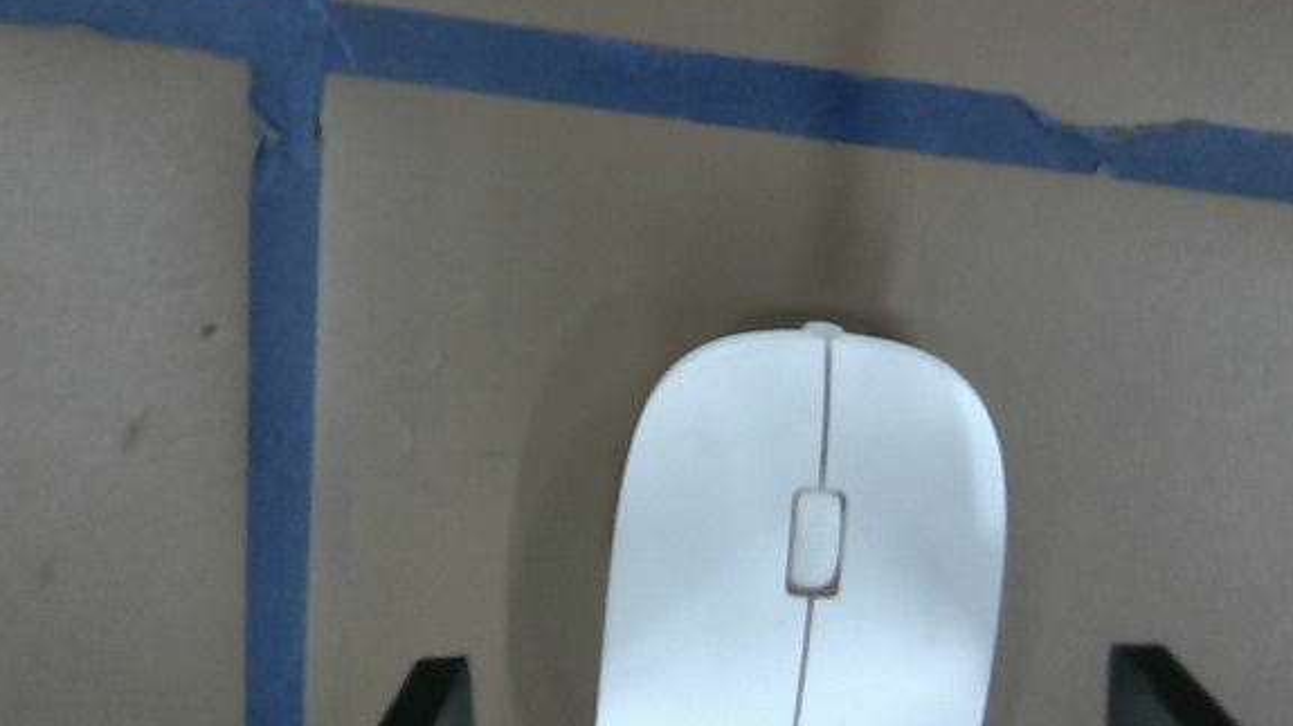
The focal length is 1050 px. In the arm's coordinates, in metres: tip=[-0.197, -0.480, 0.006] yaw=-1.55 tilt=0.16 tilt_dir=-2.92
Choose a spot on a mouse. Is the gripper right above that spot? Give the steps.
Mouse: pixel (808, 538)
Where the gripper would land: (783, 672)
Offset right in the picture ≈ 0.003 m
Offset up in the picture ≈ 0.027 m
Picture right, in the arm's axes = (cos(yaw), sin(yaw)) = (cos(-1.55), sin(-1.55)) = (0.021, -1.000)
Picture up, in the arm's axes = (-sin(yaw), cos(yaw)) = (1.000, 0.021)
Move = offset right × picture right + offset up × picture up = 0.003 × (0.021, -1.000) + 0.027 × (1.000, 0.021) = (0.027, -0.002) m
New position = tip + move = (-0.197, -0.480) + (0.027, -0.002) = (-0.170, -0.482) m
Distance to move = √(0.027² + (-0.002)²) = 0.027 m
Lined up (within 0.02 m)? 0.027 ≥ 0.02, so no
